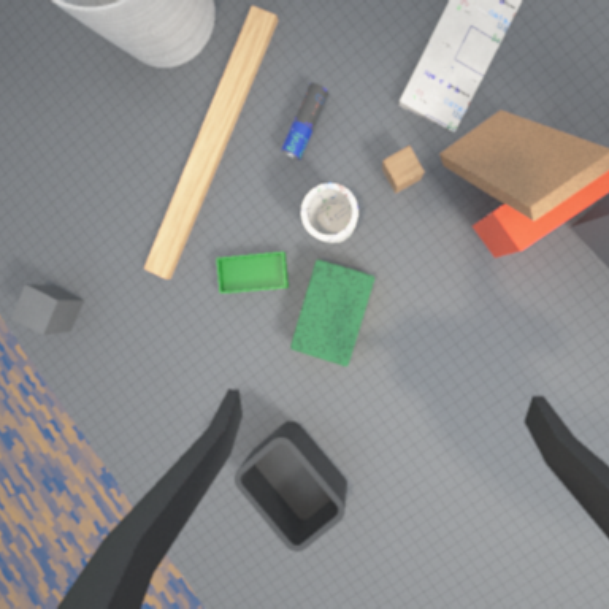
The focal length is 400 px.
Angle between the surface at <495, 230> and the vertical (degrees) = 1
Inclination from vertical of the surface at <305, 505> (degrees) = 89
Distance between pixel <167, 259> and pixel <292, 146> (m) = 0.17
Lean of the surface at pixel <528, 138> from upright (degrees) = 43
